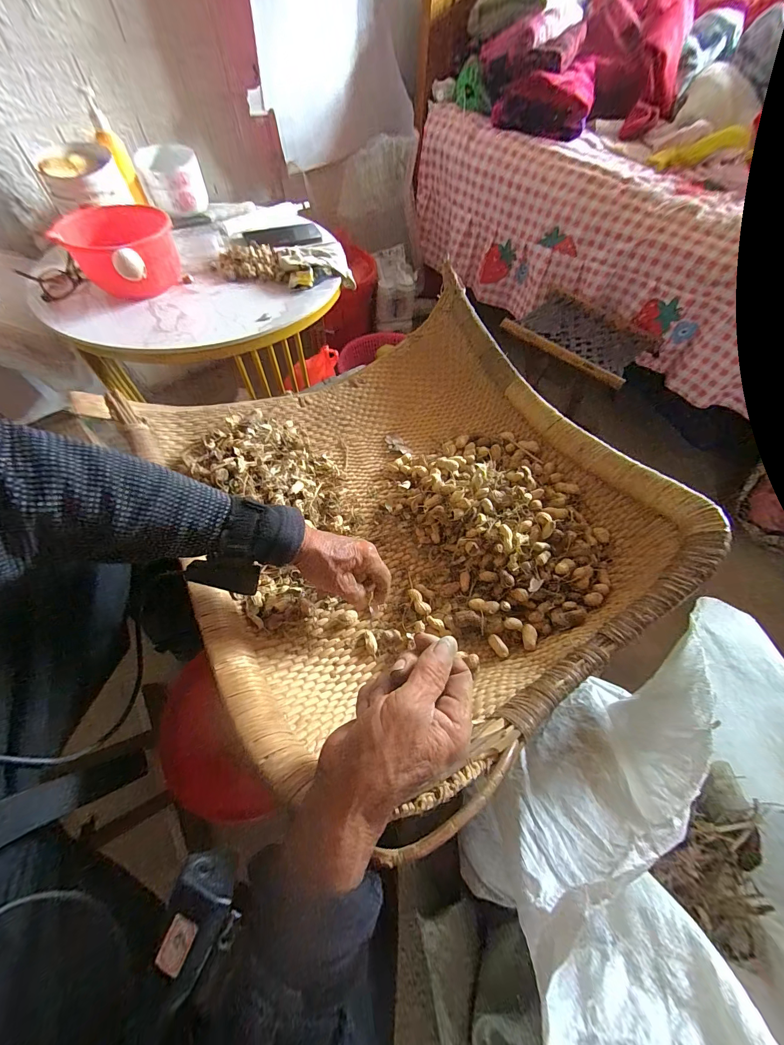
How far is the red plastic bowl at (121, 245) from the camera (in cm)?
61.0
